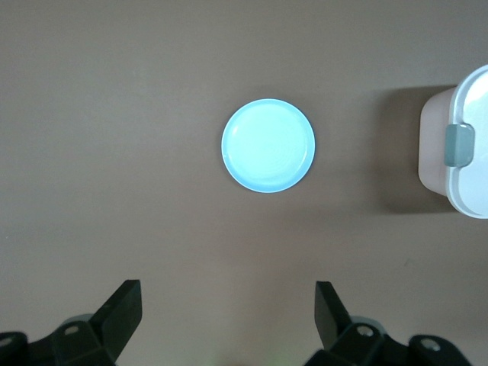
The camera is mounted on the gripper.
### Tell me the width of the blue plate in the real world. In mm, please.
185 mm.

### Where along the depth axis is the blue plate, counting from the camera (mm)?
600 mm.

